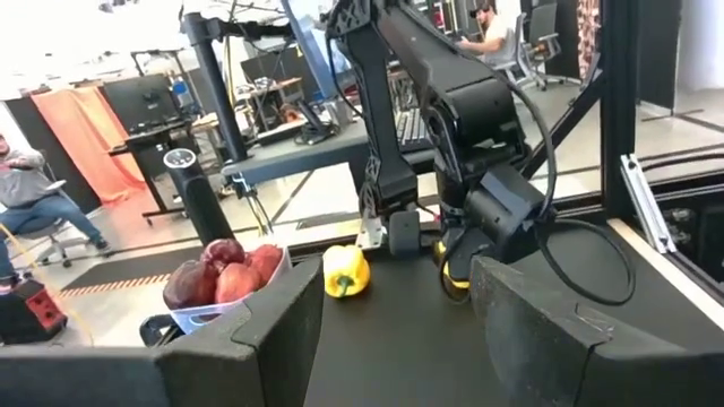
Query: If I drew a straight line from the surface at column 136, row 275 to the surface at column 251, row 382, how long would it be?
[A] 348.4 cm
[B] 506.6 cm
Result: [A]
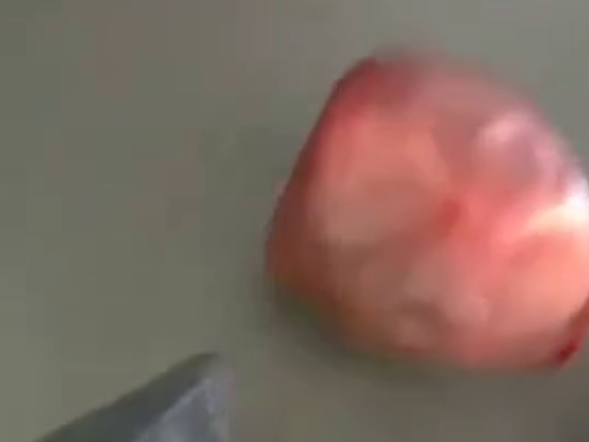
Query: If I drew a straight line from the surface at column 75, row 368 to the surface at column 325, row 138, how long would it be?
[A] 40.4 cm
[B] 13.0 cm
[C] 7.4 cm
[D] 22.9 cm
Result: [C]
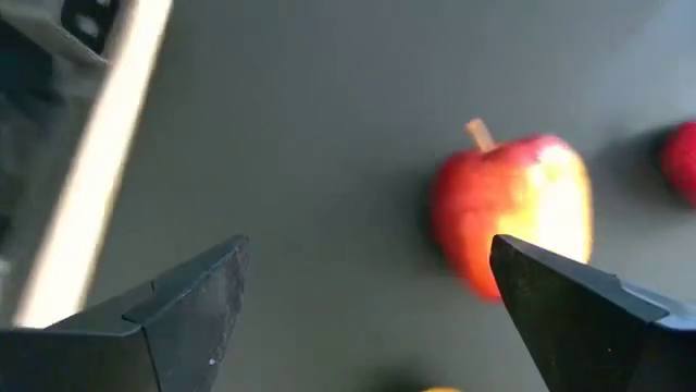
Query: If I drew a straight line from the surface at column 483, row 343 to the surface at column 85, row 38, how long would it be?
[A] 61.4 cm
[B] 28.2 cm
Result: [B]
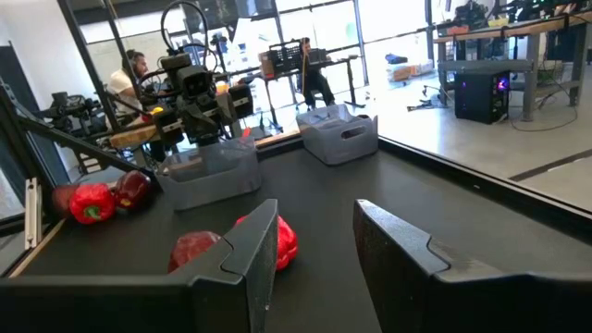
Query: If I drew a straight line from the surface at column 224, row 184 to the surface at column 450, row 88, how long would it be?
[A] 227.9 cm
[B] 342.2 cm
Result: [B]
